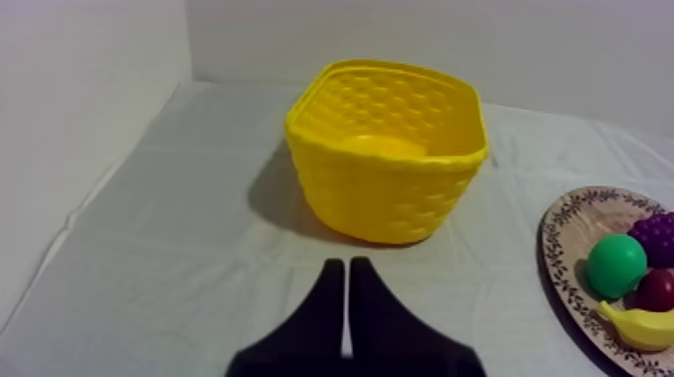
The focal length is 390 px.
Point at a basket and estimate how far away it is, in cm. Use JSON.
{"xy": [387, 137], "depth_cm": 54.2}
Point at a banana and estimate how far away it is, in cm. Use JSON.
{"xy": [644, 328], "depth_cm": 25.6}
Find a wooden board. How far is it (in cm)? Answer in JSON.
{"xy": [593, 213], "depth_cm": 43.0}
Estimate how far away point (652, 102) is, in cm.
61.6
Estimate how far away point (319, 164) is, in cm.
33.7
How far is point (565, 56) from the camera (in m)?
0.60
